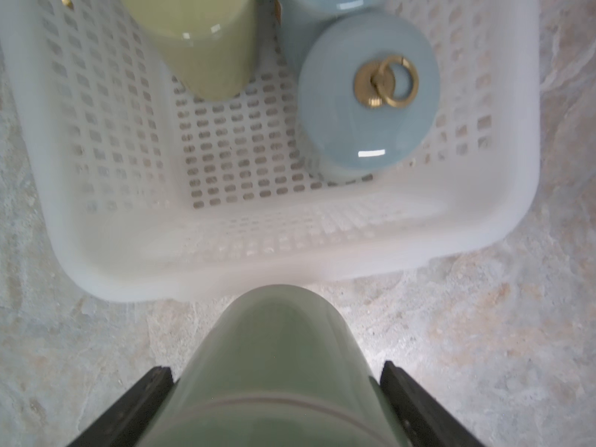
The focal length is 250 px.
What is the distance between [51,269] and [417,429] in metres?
0.311

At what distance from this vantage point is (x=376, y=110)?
0.454ft

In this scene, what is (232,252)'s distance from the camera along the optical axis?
0.151 metres

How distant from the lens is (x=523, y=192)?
140 millimetres

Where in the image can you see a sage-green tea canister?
(279, 329)

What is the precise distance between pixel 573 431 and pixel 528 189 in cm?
31.2

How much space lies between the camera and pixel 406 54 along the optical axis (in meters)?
0.139

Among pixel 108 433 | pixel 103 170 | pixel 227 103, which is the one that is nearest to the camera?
pixel 108 433

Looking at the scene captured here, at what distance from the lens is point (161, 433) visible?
0.168 feet

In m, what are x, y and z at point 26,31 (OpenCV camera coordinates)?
(-0.132, -0.088, 0.115)

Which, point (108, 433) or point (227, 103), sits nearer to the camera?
point (108, 433)

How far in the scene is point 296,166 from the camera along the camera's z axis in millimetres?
232

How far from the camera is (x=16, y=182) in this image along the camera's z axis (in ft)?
0.700

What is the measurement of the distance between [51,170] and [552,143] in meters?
0.379

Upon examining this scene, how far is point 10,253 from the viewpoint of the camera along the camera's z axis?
21.8 centimetres

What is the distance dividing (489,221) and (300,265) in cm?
10.5

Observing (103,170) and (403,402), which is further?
(103,170)

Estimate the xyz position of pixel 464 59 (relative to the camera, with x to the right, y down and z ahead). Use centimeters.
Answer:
(9.7, -9.0, 15.9)
